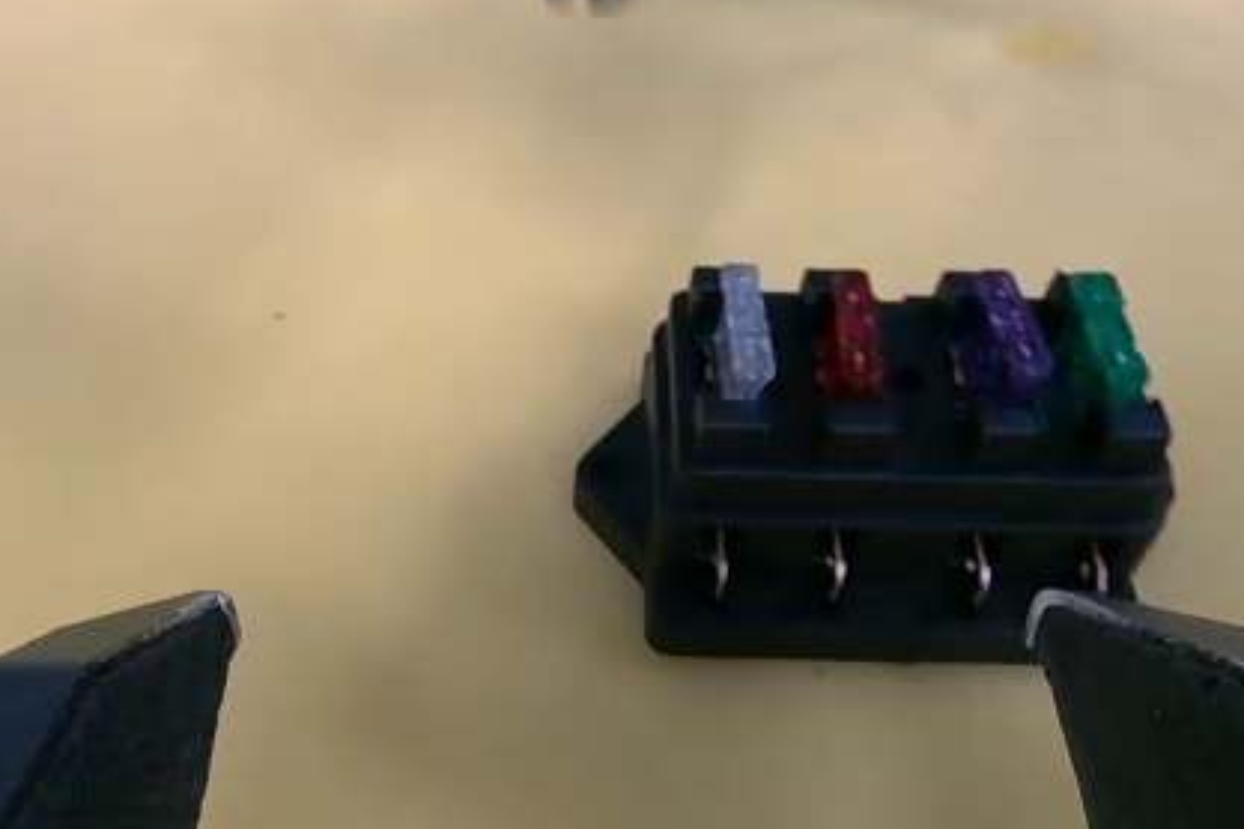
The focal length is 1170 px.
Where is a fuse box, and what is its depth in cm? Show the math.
Position in the image: (845, 475)
Edge pixels: (583, 459), (1168, 469)
Apparent size = √((1168 − 583)² + (469 − 459)²) = 585 px
Actual size ≈ 7.1 cm
Depth = focal length × actual size ÷ apparent size = 1170 × 7.1 ÷ 585 = 14.2 cm
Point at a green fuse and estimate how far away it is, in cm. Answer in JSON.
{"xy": [1099, 341], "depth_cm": 13.8}
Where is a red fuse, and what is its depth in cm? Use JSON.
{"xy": [854, 341], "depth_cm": 14.2}
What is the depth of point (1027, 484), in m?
0.135
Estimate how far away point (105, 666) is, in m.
0.075
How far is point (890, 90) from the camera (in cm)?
22.6
